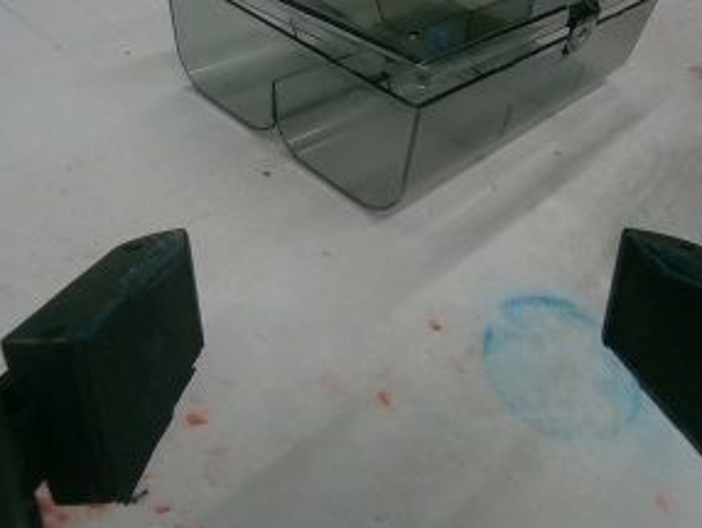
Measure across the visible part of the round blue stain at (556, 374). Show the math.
Physical size: about 4.7 cm
Opposite edges: (508, 299), (596, 436)
Size in pixels = sqrt((596 - 508)^2 + (436 - 299)^2) = 163 px
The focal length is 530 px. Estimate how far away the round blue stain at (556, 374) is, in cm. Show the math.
Distance from the camera = focal length * physical size / size in pixels = 530 * 4.7 / 163 = 15.3 cm
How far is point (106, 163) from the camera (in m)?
0.184
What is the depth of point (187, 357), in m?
0.097
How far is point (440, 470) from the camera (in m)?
0.126
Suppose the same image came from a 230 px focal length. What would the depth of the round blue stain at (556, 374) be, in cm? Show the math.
Distance from the camera = focal length * physical size / size in pixels = 230 * 4.7 / 163 = 6.6 cm
